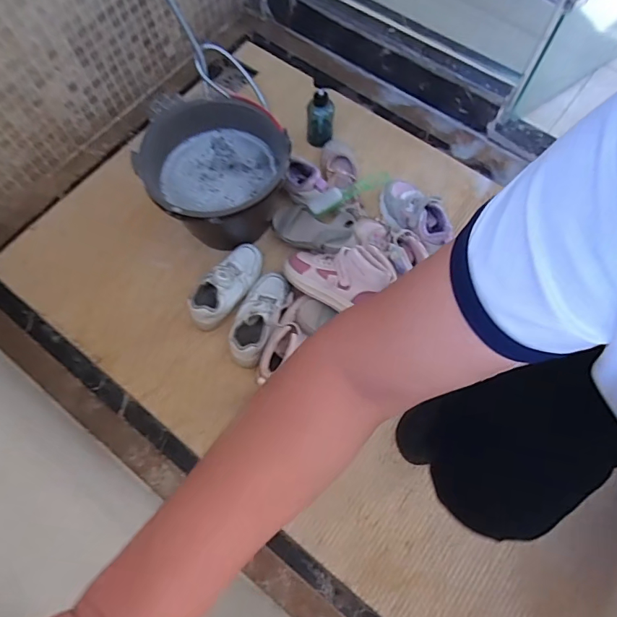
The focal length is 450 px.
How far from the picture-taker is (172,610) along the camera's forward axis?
9.56 inches

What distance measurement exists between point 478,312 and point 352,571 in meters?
0.702

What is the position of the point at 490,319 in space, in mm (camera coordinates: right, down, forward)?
(94, 6, 230)

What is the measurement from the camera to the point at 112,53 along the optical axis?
1.044 meters

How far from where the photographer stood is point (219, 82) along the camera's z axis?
3.975 feet

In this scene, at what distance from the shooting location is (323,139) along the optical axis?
3.574 ft

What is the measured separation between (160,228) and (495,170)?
31.76 inches

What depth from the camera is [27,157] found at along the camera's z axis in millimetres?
1024

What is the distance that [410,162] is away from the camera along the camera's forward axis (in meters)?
1.065

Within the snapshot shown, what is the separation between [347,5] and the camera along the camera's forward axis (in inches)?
44.67

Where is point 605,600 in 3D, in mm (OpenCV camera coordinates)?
(497, 490, 748)

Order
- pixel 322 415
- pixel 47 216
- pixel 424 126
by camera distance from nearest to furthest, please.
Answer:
pixel 322 415 < pixel 47 216 < pixel 424 126

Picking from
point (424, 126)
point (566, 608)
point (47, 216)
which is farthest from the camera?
point (424, 126)

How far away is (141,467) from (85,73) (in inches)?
34.43

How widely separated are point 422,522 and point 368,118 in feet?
3.008

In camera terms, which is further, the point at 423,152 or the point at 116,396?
the point at 423,152

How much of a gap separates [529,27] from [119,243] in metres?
1.250

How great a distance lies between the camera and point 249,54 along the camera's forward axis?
47.41 inches

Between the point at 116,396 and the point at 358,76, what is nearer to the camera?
the point at 116,396

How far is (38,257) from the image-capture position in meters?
0.982

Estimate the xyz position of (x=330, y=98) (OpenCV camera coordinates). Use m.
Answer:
(0.050, -0.475, 1.009)

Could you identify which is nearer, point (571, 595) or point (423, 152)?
point (571, 595)

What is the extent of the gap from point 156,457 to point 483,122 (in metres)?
1.046
